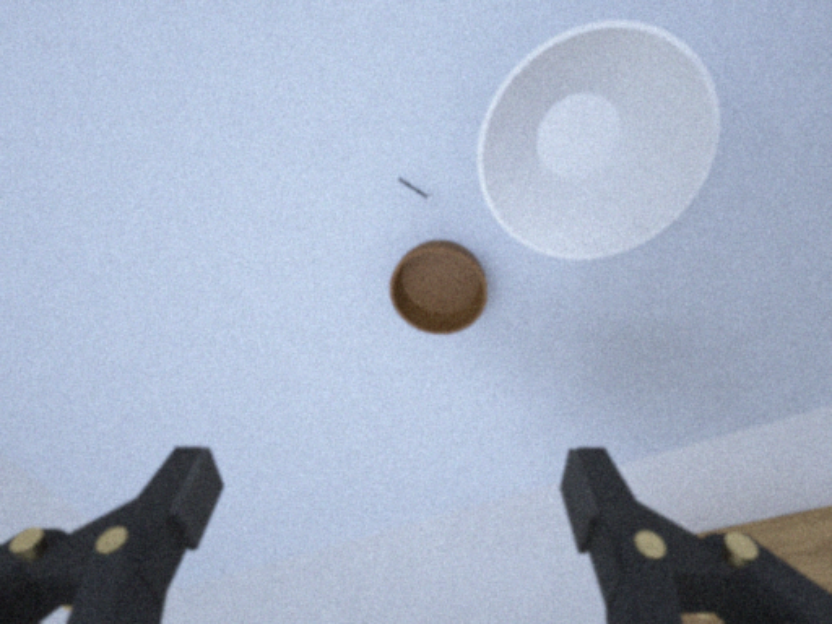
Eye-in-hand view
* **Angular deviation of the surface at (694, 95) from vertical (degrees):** 31
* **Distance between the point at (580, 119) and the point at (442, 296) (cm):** 14.9
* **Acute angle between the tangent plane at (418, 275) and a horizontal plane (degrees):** 0
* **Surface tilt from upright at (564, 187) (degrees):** 35
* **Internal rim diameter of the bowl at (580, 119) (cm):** 11.1
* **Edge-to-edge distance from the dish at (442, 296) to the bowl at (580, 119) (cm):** 4.7
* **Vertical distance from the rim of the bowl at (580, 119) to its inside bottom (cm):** 4.8
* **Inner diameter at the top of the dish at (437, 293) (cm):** 6.4
